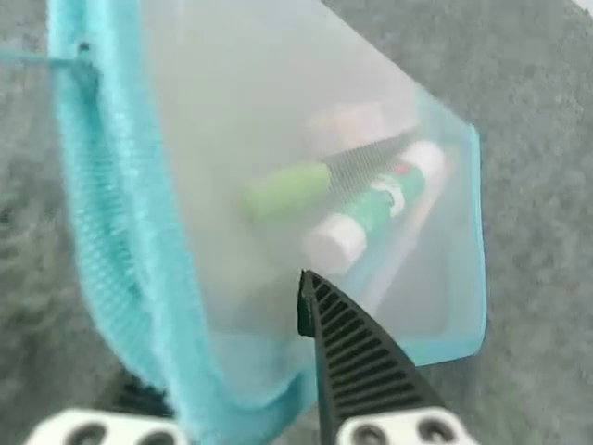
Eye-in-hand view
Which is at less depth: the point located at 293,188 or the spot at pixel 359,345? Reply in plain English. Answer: Pretty sure it's the spot at pixel 359,345.
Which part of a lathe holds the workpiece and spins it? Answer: The chuck grips the workpiece and spins it.
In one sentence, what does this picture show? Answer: A black ridged gripper is at a translucent pouch with light blue edging, which lies on a mottled grey surface and holds a green and white glue stick, a green-ended item and other small things.
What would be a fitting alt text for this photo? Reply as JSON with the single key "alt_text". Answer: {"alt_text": "Gripper at a see-through, blue-trimmed pouch with a glue stick and other small items inside"}
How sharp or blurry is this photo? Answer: The photo is rather soft and blurry overall.
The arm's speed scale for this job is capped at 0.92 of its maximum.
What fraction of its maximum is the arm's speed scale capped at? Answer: It is capped at 0.92 of its maximum.
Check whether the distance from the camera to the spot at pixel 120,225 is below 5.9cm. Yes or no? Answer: No.
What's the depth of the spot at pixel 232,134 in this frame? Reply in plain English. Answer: About 18.8cm from the camera.
